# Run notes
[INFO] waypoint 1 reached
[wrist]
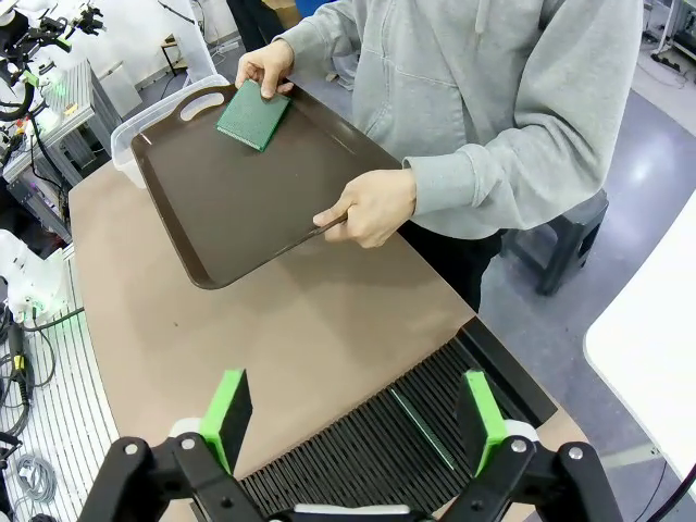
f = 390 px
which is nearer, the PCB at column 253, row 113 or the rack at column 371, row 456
The rack
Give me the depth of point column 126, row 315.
Around 65.8 centimeters
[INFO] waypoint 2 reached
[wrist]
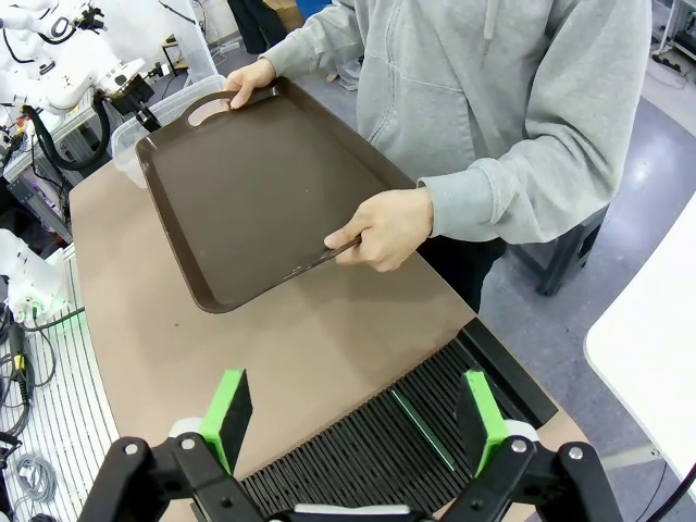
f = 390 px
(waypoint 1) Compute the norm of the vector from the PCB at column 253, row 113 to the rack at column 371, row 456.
Around 54.7 centimeters
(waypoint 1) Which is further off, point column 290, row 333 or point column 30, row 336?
Point column 30, row 336
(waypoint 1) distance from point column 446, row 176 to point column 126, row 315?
Around 61.3 centimeters
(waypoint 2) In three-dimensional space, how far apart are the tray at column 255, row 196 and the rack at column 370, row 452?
Around 38.0 centimeters
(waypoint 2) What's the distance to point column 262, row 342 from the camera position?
Around 59.9 centimeters
